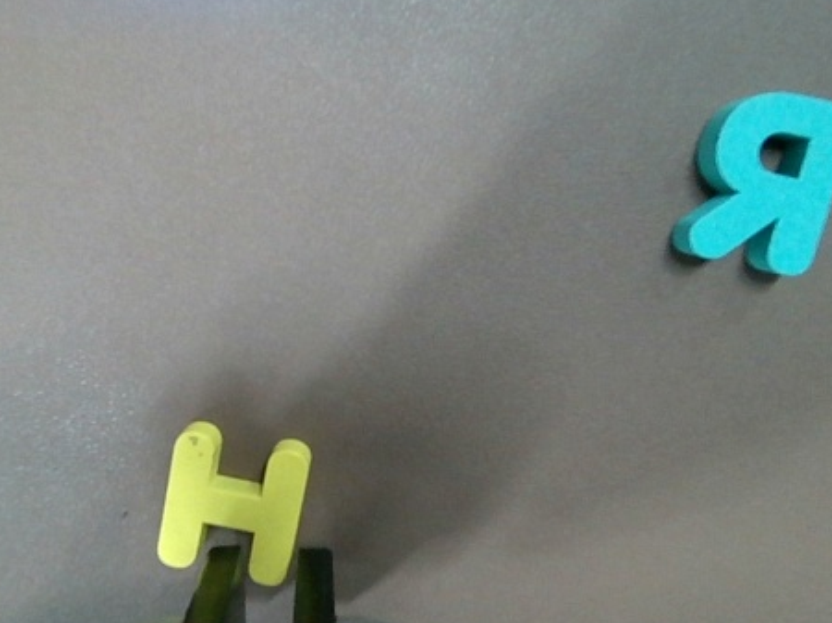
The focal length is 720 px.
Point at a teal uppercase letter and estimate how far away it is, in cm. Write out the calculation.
Location: (770, 209)
Endpoints: (746, 242), (790, 93)
Span in the image = √((790 − 746)² + (242 − 93)²) = 155 px
Physical span ≈ 3.0 cm
Distance from the camera = focal length × physical span / span in the image = 720 × 3.0 / 155 = 13.9 cm
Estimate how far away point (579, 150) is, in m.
0.148
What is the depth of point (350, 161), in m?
0.150
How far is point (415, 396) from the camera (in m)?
0.157
